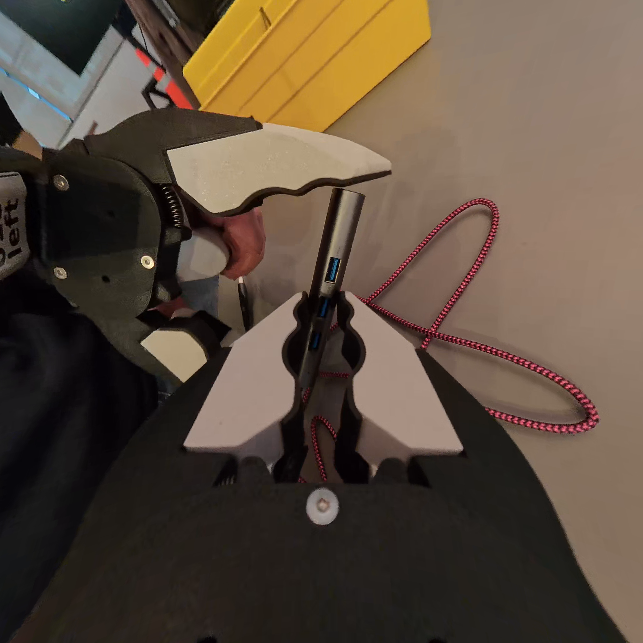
Check which of the point at column 550, row 427 and the point at column 84, row 60 is farther from the camera.
=> point at column 84, row 60
Check which of the point at column 281, row 181 and the point at column 566, row 238 is farther from the camera.
=> point at column 566, row 238
Check which of the point at column 219, row 257 and the point at column 189, row 429 is farther from the camera.
=> point at column 219, row 257
Where along the depth axis is the point at column 39, row 126, counting from the camera? In m, please. Number only.
=> 3.89
Report the point-to-point distance between the point at column 39, row 126 and the point at column 84, row 60. In m, please. Number only.
=> 2.23
